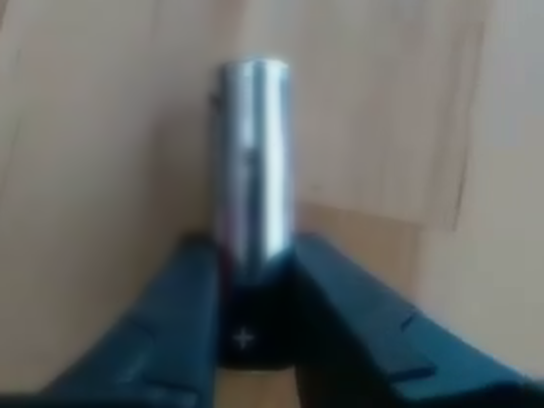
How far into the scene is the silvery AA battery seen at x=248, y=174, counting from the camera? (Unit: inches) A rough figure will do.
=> Depth: 4in.
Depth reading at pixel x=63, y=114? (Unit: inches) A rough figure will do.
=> The camera is 4in from pixel x=63, y=114.
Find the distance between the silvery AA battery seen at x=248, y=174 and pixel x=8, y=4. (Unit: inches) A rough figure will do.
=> Looks like 2in.
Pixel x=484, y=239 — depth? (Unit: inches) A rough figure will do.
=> I'd say 4in.
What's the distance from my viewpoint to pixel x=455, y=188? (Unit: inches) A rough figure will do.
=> Roughly 4in.
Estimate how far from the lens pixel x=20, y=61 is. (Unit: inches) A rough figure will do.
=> Estimated at 4in.
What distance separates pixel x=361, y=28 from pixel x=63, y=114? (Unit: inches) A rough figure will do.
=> About 2in apart.
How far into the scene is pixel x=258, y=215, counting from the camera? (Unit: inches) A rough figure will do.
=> I'd say 4in.
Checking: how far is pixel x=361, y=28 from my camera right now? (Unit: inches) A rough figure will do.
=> It's about 4in away.
